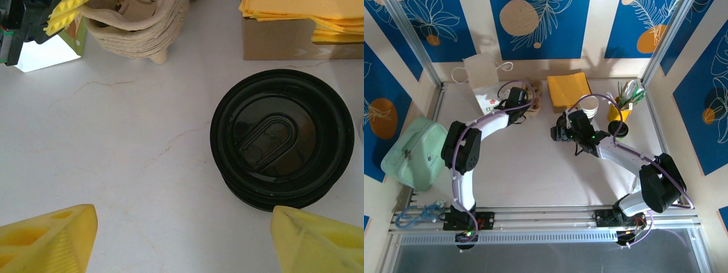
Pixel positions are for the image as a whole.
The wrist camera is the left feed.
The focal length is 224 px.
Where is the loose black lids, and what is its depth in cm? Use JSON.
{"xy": [281, 139], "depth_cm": 16.4}
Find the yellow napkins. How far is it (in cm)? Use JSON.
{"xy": [308, 17], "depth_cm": 19.0}
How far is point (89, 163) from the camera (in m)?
0.26
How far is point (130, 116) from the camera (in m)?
0.27
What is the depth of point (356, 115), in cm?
20.5
